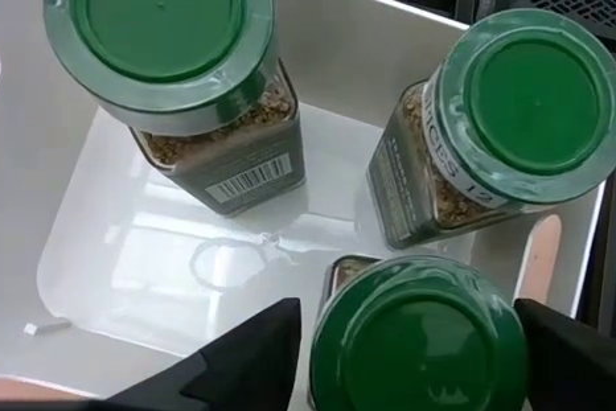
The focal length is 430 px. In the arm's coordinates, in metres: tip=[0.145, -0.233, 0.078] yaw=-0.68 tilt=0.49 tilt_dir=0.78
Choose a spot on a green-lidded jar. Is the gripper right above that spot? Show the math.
Green-lidded jar: pixel (419, 360)
Spot straight below the gripper: (407, 312)
Error right in the picture ≈ -0.001 m
Error up in the picture ≈ -0.008 m
Picture right, in the arm's axes = (cos(yaw), sin(yaw)) = (cos(-0.68), sin(-0.68)) = (0.778, -0.629)
Picture up, in the arm's axes = (-sin(yaw), cos(yaw)) = (0.629, 0.778)
Move = error right * picture right + error up * picture up = -0.001 * (0.778, -0.629) + (-0.008) * (0.629, 0.778) = (-0.006, -0.006) m
Goal = tip + move = (0.145, -0.233) + (-0.006, -0.006) = (0.139, -0.239) m
Length of the move = sqrt((-0.006)^2 + (-0.006)^2) = 0.008 m
Lined up (within 0.02 m)? 0.008 < 0.02, so yes
